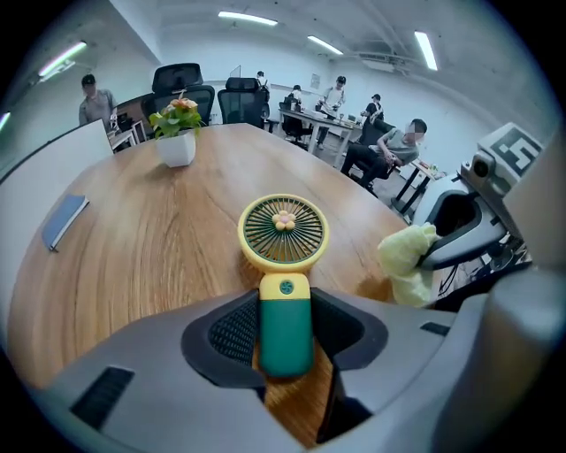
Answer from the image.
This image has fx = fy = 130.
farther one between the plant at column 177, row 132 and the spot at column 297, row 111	The spot at column 297, row 111
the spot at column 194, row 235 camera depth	13.7 cm
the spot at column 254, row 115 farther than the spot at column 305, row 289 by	121.2 cm
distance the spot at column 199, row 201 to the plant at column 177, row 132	16.8 cm
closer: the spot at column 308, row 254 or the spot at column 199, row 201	The spot at column 308, row 254
